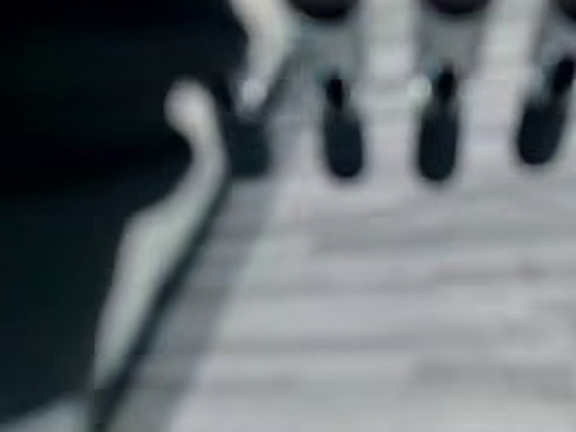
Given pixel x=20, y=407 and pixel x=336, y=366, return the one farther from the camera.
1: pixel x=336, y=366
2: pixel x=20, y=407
1
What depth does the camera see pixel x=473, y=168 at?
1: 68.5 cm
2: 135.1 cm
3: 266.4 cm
1
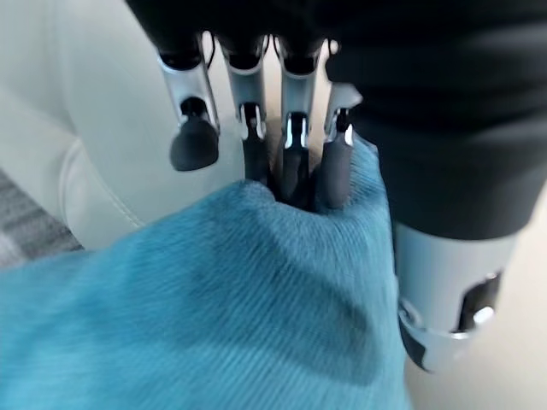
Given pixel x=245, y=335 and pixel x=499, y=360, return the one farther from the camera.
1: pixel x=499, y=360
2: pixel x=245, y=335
1
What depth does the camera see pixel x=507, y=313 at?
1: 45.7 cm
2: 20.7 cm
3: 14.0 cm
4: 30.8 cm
3
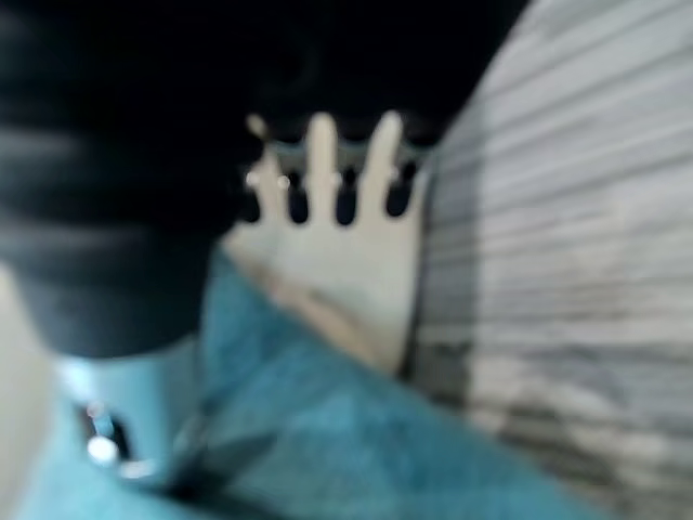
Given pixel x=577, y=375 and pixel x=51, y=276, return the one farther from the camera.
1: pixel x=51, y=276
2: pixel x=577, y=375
2
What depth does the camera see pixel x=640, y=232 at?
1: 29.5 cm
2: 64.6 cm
1
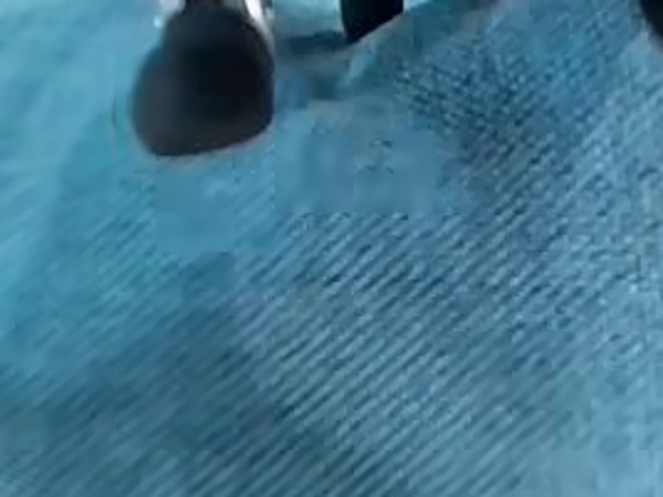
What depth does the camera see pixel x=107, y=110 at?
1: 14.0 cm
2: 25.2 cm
1
